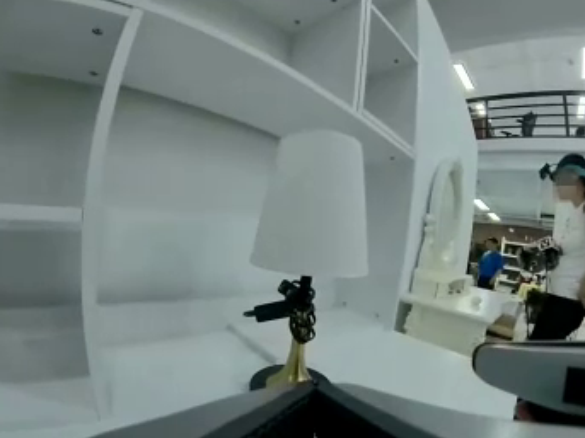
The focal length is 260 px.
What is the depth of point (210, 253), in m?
0.583
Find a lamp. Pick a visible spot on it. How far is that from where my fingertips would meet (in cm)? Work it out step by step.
Where the fingertips would meet: pixel (330, 370), depth ≈ 11.0 cm
Lamp: pixel (311, 230), depth ≈ 28.7 cm
Forward = object depth − fingertip depth = 28.7 − 11.0 = 17.7 cm
Right of the fingertips ≈ -1.0 cm
Down from the fingertips ≈ -7.8 cm
Total distance = √(forward² + right² + down²) = √(17.7² + (-1.0)² + (-7.8)²) = 19.4 cm
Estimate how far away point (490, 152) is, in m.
3.374
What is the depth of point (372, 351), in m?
0.576
